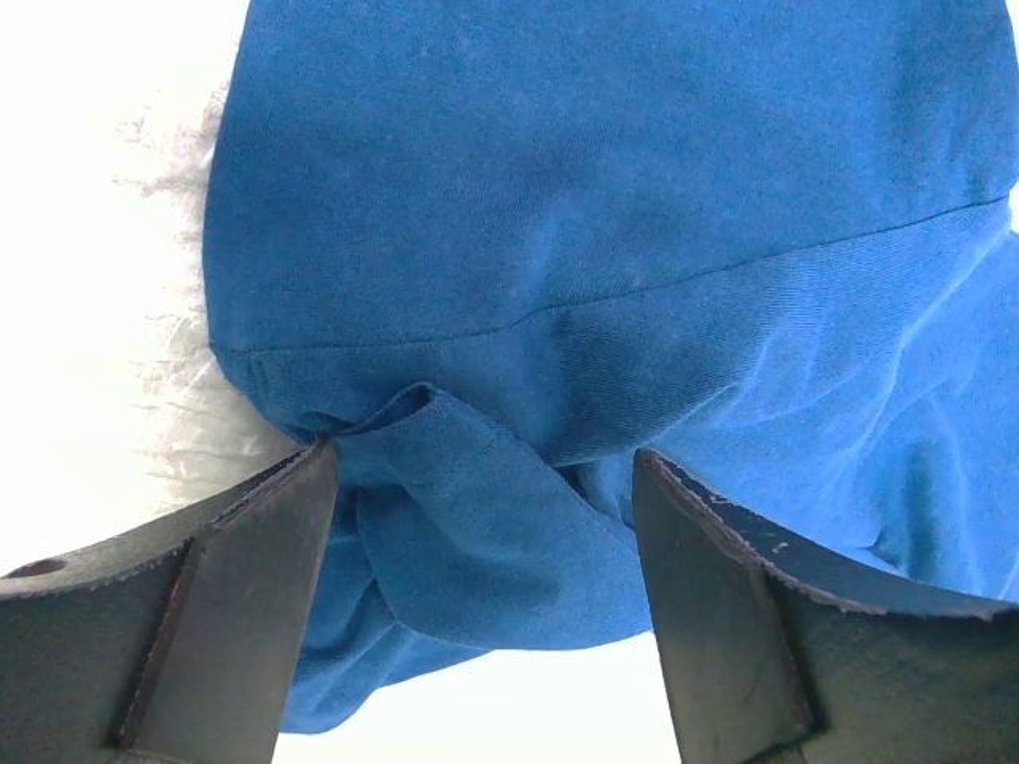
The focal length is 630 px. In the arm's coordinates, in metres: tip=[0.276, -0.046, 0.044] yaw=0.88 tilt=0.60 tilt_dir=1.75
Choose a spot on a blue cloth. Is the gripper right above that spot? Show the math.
Blue cloth: pixel (526, 242)
Spot straight below the gripper: (470, 443)
Gap right in the picture ~ 0.021 m
Gap up in the picture ~ 0.046 m
Picture right, in the arm's axes = (cos(yaw), sin(yaw)) = (cos(0.88), sin(0.88)) = (0.637, 0.771)
Picture up, in the arm's axes = (-sin(yaw), cos(yaw)) = (-0.771, 0.637)
Move = gap right * picture right + gap up * picture up = 0.021 * (0.637, 0.771) + 0.046 * (-0.771, 0.637) = (-0.022, 0.045) m
Goal = tip + move = (0.276, -0.046) + (-0.022, 0.045) = (0.254, -0.001) m
Distance to move = sqrt((-0.022)**2 + 0.045**2) = 0.050 m
Lined up (within 0.02 m)? 0.050 >= 0.02, so no
